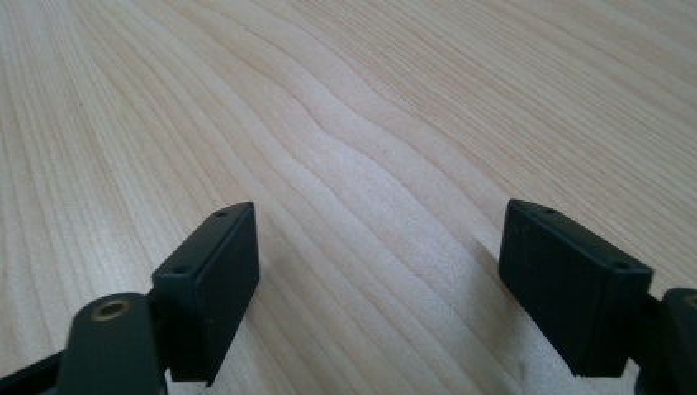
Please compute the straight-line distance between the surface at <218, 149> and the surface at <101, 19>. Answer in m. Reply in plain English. That's roughly 0.102 meters.
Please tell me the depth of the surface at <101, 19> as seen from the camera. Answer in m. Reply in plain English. That's 0.164 meters.
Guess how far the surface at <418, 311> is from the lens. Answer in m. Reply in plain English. Somewhere near 0.099 meters.
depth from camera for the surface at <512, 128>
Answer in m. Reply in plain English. It's 0.132 meters away.
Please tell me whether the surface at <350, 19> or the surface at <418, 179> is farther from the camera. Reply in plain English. The surface at <350, 19>, I'd say.
